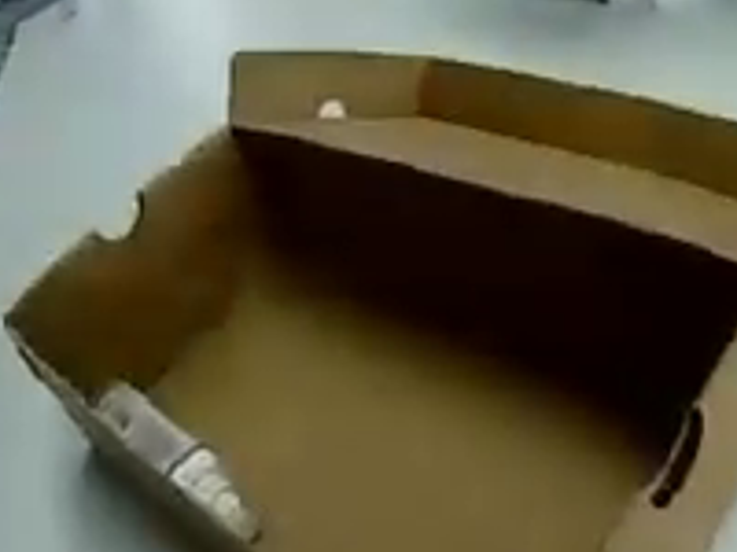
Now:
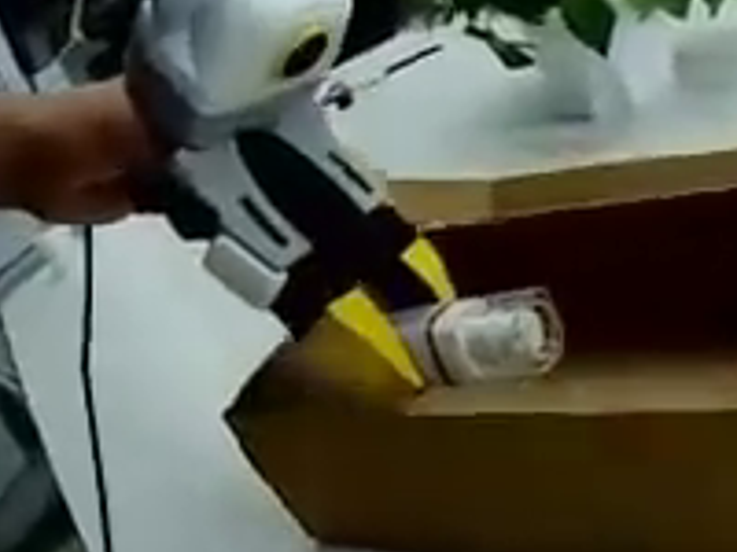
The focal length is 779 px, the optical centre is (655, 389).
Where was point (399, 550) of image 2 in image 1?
[146, 493]
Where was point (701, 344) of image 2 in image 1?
[530, 363]
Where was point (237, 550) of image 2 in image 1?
[39, 420]
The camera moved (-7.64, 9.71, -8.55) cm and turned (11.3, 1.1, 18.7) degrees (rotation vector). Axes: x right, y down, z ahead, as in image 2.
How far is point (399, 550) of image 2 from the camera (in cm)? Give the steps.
Match in image 1: (146, 493)
Lens distortion: too large to triangulate
Depth ~ 35.5 cm
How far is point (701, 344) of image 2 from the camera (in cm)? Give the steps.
Match in image 1: (530, 363)
Lens distortion: small
Corrected for the turn = (530, 363) rotated by (-11.3, -1.1, -18.7) degrees = (536, 560)
Shift in y = 560 - 344 = 216 px
Pixels from centre = 560 - 389 = 171 px
Depth = (focal length * move down - pixels from centre * move ahead) / shift = (779 * 9.71 - 171 * (-8.55)) / 216 = (7564.09 - (-1462.05)) / 216 = 9026.14 / 216 = 41.8 cm
